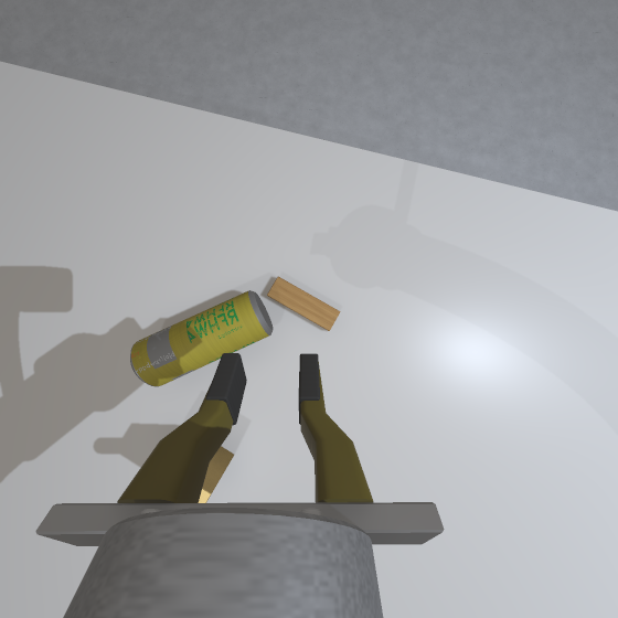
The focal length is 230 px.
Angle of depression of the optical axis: 85°
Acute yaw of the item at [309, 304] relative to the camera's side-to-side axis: 30°
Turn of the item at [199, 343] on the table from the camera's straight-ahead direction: 65°
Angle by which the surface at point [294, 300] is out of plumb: 89°
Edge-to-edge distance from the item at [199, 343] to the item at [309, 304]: 0.3 in
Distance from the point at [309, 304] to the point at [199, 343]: 4.7 in
